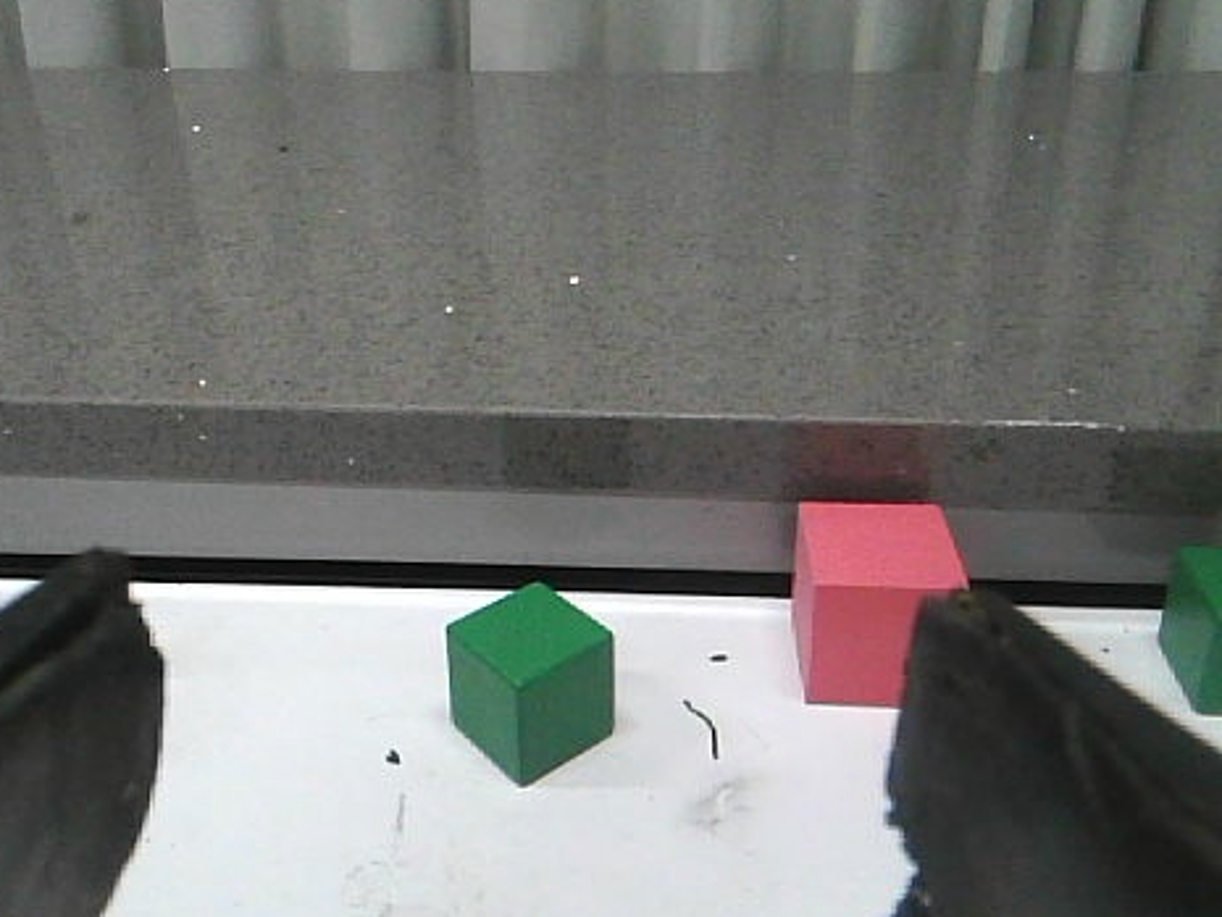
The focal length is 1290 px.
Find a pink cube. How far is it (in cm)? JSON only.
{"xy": [868, 555], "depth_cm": 52.1}
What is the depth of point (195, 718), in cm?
53.0
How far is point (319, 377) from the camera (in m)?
0.597
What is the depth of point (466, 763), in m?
0.504
